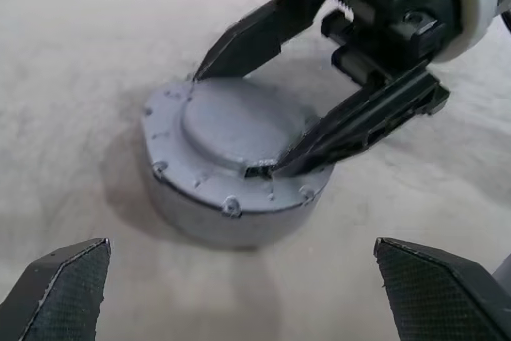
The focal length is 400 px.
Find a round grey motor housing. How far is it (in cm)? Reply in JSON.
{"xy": [214, 128], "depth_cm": 16.6}
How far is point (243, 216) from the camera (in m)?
0.15
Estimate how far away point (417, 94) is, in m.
0.15
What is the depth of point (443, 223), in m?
0.20
